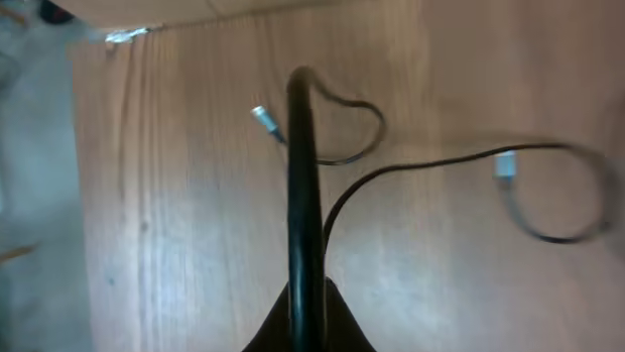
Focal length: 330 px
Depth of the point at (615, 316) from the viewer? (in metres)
0.324 metres.

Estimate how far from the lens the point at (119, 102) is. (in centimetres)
39.9 centimetres.

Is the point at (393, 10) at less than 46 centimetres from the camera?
yes

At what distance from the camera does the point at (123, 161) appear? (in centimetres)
Somewhere near 39.7 centimetres.

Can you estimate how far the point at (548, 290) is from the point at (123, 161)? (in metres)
Close to 0.497 metres.

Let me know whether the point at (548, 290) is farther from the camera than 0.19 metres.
yes

